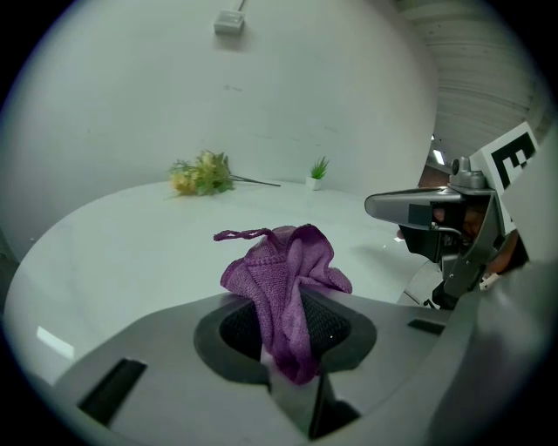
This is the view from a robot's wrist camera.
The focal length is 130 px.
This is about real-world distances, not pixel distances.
Any idea how far the spot at pixel (274, 209) is from the spot at pixel (257, 215)? Tell me briefly. ~50mm
How much distance separates the camera from the spot at pixel (207, 164)? Tell me briefly. Depth: 306mm.
How long would a straight line from the spot at pixel (388, 238) to the spot at pixel (197, 194) be? Tell me briefly. roughly 483mm
Which is at less depth: the spot at pixel (257, 215) or the spot at pixel (347, 123)? Answer in a sentence. The spot at pixel (257, 215) is nearer the lens.
